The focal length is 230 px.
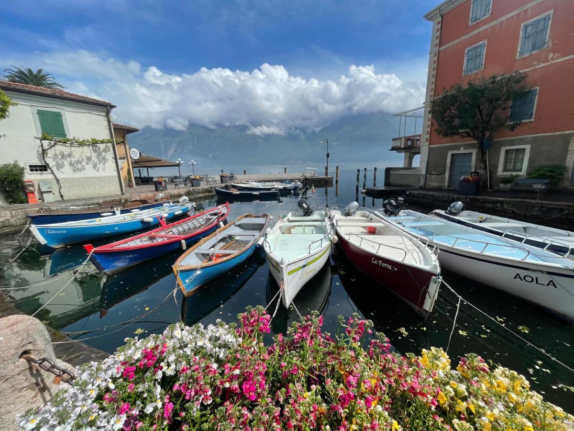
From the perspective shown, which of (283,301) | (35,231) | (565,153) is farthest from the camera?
(565,153)

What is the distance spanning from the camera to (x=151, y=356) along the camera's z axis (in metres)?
2.10

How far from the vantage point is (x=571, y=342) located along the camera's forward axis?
4.68 m

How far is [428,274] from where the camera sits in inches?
200

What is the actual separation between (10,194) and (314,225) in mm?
19353

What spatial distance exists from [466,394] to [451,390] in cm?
13

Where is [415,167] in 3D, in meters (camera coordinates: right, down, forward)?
(13.21, -4.93, 23.38)

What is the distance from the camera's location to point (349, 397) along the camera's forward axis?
1914 mm

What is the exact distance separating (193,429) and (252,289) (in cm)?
556

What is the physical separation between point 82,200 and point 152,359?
801 inches

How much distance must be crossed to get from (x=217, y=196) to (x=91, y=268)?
756 inches

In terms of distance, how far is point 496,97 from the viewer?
14.4m

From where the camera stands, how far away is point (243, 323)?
2812 mm

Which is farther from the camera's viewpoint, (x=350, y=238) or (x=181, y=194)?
(x=181, y=194)

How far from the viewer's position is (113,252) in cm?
769

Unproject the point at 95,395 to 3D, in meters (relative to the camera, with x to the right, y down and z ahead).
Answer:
(-1.46, 1.37, 1.74)

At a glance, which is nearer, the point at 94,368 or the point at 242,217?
the point at 94,368

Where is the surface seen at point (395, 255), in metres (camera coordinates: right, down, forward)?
(3.01, 1.10, 6.34)

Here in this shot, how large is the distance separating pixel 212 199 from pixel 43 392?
2694cm

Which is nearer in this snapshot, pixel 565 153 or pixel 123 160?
pixel 565 153

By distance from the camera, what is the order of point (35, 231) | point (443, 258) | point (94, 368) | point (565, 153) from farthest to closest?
point (565, 153)
point (35, 231)
point (443, 258)
point (94, 368)

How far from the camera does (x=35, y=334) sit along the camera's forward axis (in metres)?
2.16

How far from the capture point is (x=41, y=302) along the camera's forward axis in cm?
662
